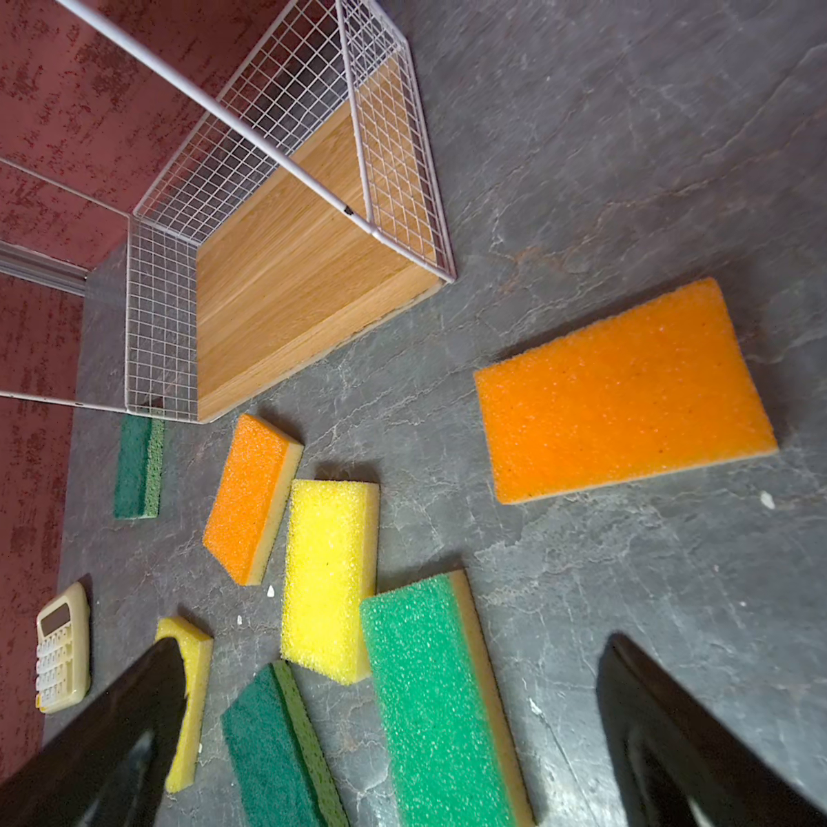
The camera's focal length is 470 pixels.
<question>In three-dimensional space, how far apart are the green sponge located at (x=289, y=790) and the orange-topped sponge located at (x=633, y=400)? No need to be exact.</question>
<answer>0.31 metres.</answer>
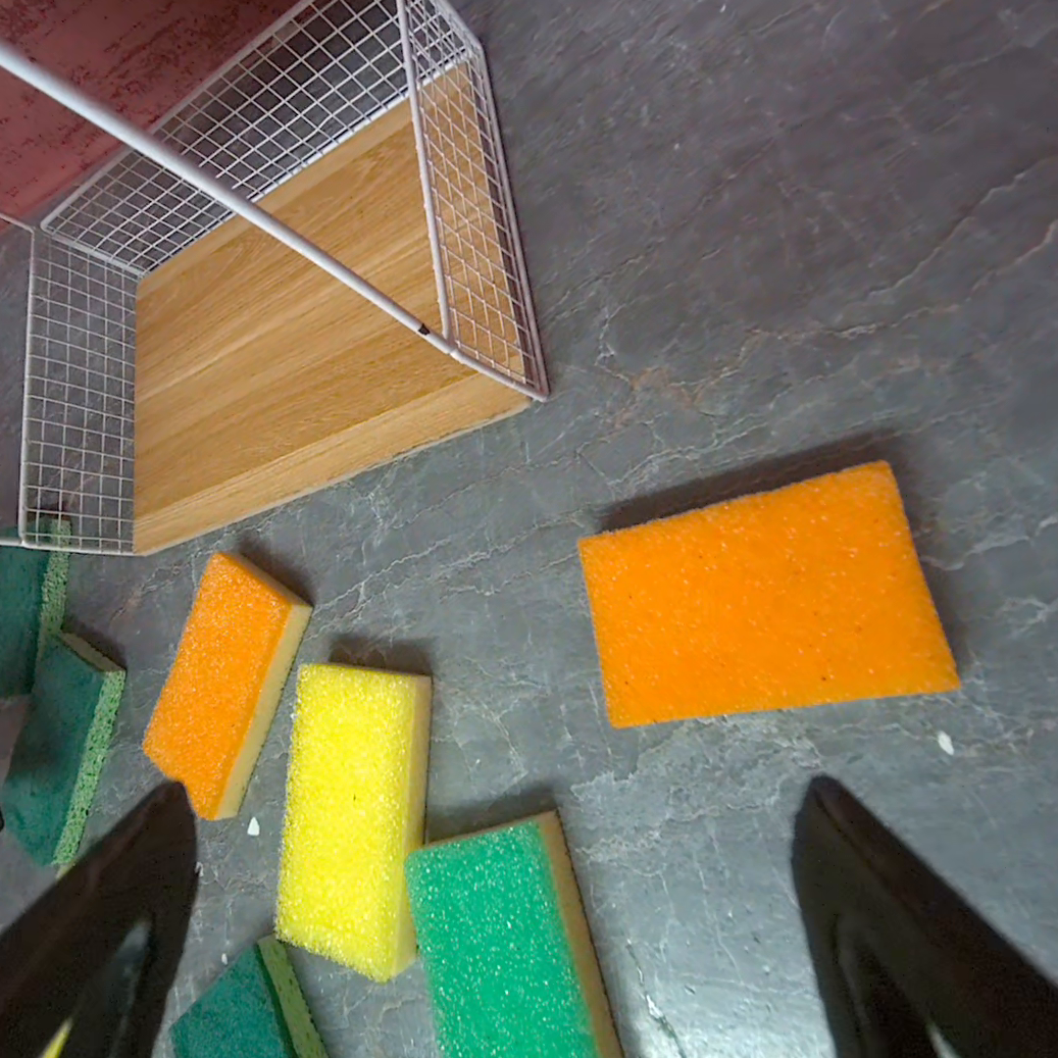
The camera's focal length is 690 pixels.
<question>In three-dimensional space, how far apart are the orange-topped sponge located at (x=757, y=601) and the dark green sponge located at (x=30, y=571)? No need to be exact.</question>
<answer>0.49 metres.</answer>
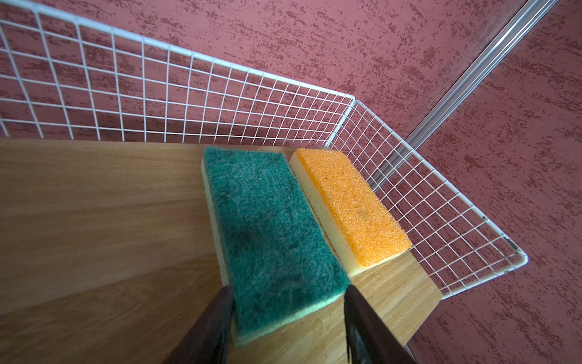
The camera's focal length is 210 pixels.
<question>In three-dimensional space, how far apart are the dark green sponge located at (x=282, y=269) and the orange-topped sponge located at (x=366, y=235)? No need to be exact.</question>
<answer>0.08 metres.</answer>
